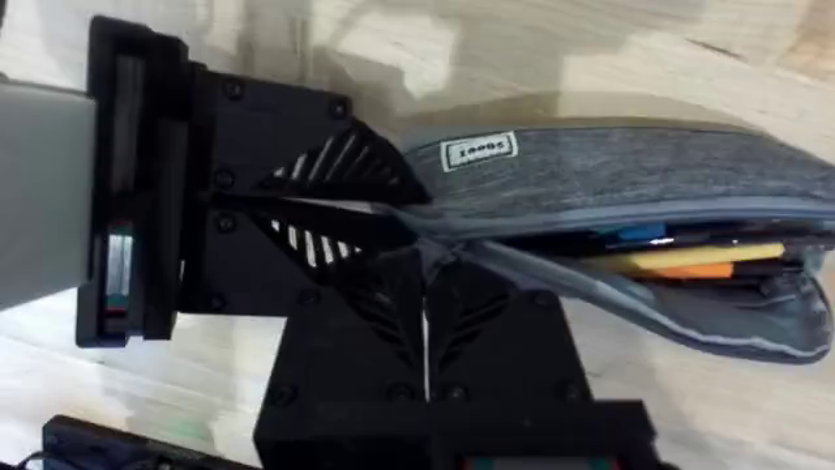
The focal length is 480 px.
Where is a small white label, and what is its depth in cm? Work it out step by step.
Location: (465, 152)
Edge pixels: (441, 158), (515, 143)
Apparent size = sqrt((515 - 441)^2 + (158 - 143)^2) = 76 px
Actual size ≈ 3.6 cm
Distance = focal length * actual size / apparent size = 480 * 3.6 / 76 = 22.7 cm
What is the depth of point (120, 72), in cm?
13.2
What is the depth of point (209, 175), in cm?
16.3
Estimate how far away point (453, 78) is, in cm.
26.6
